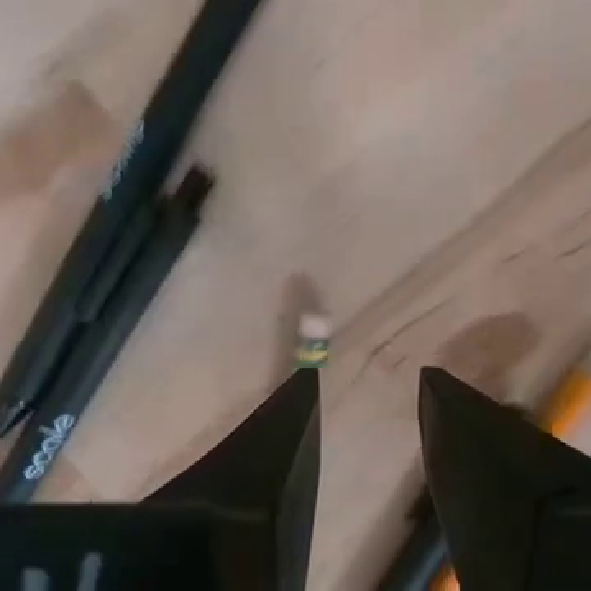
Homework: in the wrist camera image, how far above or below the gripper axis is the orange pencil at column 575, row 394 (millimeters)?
down 16 millimetres

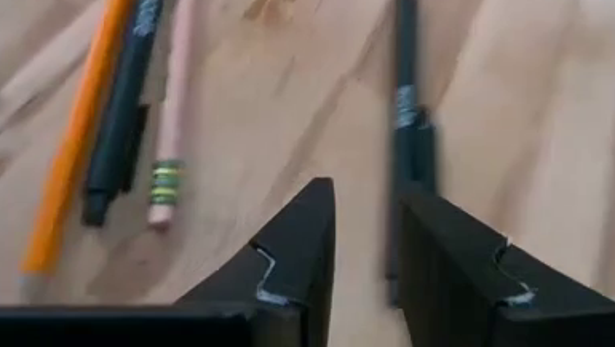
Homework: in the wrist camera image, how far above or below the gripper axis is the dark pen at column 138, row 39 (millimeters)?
up 19 millimetres

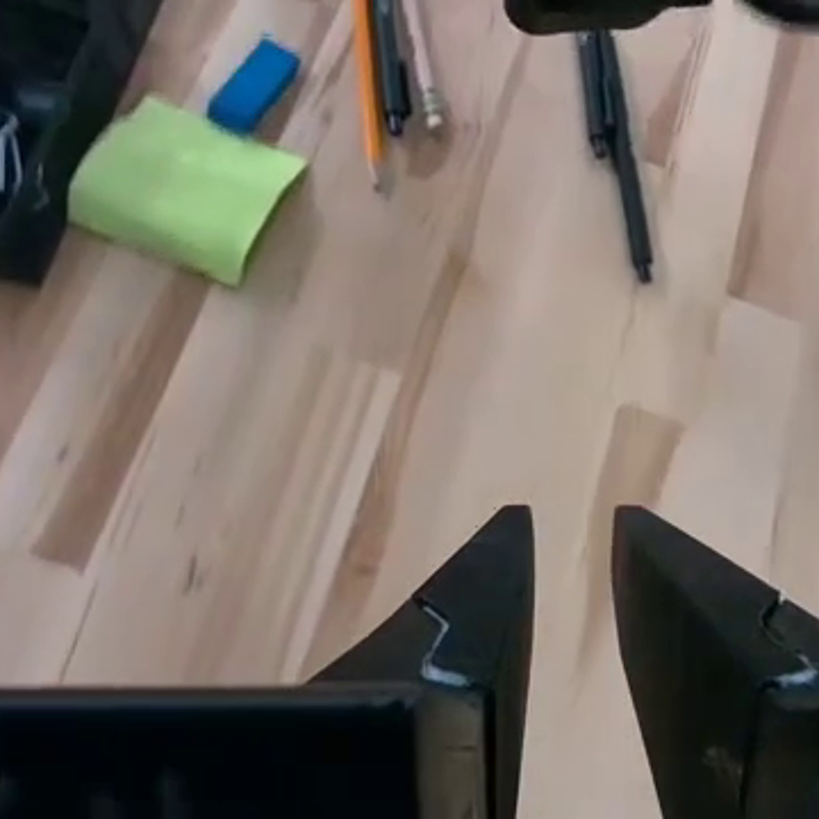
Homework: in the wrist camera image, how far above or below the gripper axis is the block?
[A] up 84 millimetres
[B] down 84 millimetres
[A] up 84 millimetres

